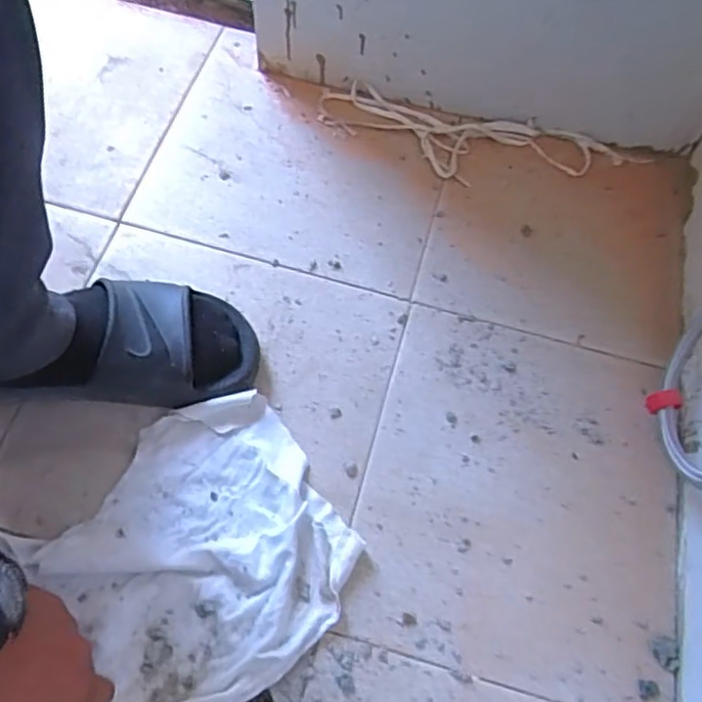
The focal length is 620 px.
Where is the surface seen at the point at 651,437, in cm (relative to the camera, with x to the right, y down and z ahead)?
(27.3, 7.9, 56.7)

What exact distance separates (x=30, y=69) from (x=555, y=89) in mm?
543

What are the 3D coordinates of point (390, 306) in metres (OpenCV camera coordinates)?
(0.039, -0.043, 0.610)

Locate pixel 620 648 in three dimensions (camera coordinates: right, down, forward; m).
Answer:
(0.211, 0.234, 0.490)

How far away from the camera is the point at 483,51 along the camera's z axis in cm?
65.7

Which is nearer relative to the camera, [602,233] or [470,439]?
[470,439]

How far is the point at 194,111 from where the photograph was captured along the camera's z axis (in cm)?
70.6

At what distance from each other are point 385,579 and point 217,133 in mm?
499

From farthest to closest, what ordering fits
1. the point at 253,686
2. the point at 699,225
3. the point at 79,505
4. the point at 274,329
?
the point at 699,225 > the point at 274,329 > the point at 79,505 > the point at 253,686

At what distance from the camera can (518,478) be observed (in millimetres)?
541

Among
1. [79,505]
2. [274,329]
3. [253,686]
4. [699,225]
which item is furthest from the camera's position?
[699,225]

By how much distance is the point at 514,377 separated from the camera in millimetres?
583

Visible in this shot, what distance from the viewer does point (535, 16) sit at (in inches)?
23.96

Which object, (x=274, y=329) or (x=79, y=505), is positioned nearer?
(x=79, y=505)

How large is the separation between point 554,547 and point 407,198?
373mm

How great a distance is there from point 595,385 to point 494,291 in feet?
0.431

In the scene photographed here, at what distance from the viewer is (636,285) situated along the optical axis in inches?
25.28

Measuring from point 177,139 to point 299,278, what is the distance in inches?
8.82

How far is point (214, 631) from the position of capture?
47.5 centimetres

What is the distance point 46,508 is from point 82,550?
5.4cm

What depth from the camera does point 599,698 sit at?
0.475 metres

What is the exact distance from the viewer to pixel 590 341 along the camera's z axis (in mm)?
607

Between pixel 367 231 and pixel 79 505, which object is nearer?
pixel 79 505
